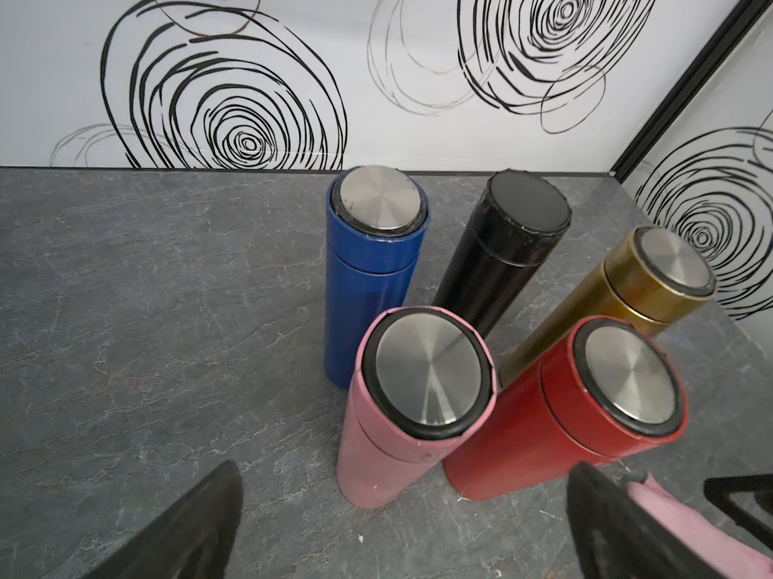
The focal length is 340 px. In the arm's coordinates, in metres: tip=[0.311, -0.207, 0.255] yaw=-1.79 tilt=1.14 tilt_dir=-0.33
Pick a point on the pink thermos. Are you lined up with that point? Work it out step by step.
Pink thermos: at (386, 447)
Where the gripper would land if lowered straight down: (340, 531)
Error right in the image: about 0.003 m
Error up in the image: about 0.018 m
Image right, in the arm's axes = (cos(yaw), sin(yaw)) = (cos(-1.79), sin(-1.79)) = (-0.217, -0.976)
Image up, in the arm's axes = (-sin(yaw), cos(yaw)) = (0.976, -0.217)
Move = error right * image right + error up * image up = 0.003 * (-0.217, -0.976) + 0.018 * (0.976, -0.217) = (0.017, -0.007) m
Goal = tip + move = (0.311, -0.207) + (0.017, -0.007) = (0.328, -0.214) m
Distance to move = sqrt(0.017^2 + (-0.007)^2) = 0.018 m
Lined up (within 0.02 m)? 0.018 < 0.02, so yes
